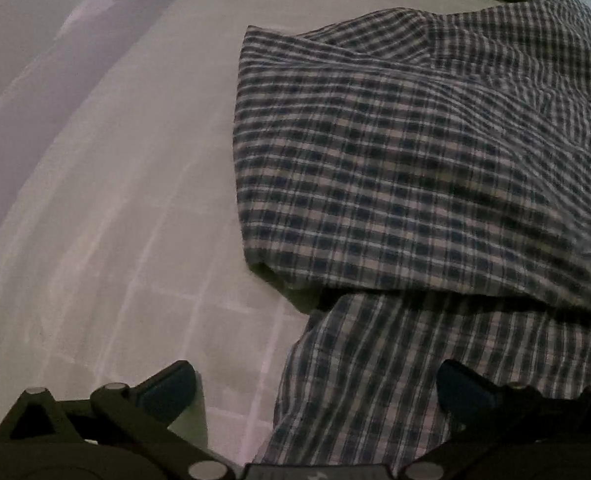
The vector from the pale gridded folding mat seen at [130, 235] to the spot at pixel [548, 246] has a length of 8.1 in.
The pale gridded folding mat seen at [130, 235] is at a depth of 7.3 in.
The z-distance from the camera to the spot at pixel [321, 293] is 6.4 in.
In this photo, of the spot at pixel [165, 401] and the spot at pixel [548, 246], the one closer to the camera is the spot at pixel [165, 401].
